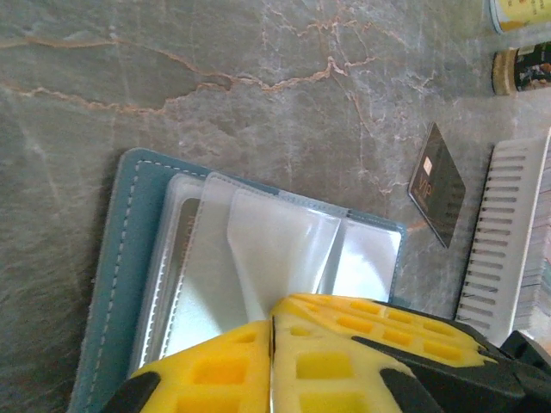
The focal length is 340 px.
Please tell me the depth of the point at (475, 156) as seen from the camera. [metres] Somewhere near 0.282 metres.
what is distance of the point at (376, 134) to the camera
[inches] Estimated at 6.8 inches.
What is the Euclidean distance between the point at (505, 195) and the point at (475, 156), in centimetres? Roughly 4.3 centimetres in a straight line.
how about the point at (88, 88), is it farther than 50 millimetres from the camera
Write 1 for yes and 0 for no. 1
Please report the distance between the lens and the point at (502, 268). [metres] About 0.267 metres.
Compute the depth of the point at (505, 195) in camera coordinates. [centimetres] Approximately 28.5 centimetres.
